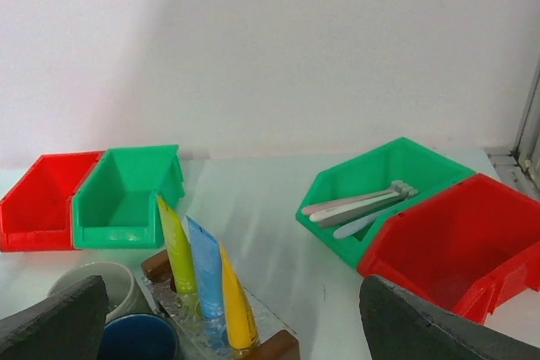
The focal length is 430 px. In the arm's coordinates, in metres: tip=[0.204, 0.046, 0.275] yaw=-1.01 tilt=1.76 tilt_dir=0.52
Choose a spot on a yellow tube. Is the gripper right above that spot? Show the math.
Yellow tube: at (171, 226)
Spot straight below the gripper: below the image
Offset right in the image ≈ -0.078 m
Offset up in the image ≈ 0.201 m
Image right, in the arm's axes = (cos(yaw), sin(yaw)) = (cos(-1.01), sin(-1.01)) = (0.532, -0.847)
Image up, in the arm's axes = (-sin(yaw), cos(yaw)) = (0.847, 0.532)
Move = offset right * image right + offset up * image up = -0.078 * (0.532, -0.847) + 0.201 * (0.847, 0.532) = (0.129, 0.173) m
Target = tip + move = (0.204, 0.046) + (0.129, 0.173) = (0.333, 0.219) m
Distance to move = sqrt(0.129^2 + 0.173^2) = 0.216 m
Lined up (within 0.02 m)? 0.216 >= 0.02, so no
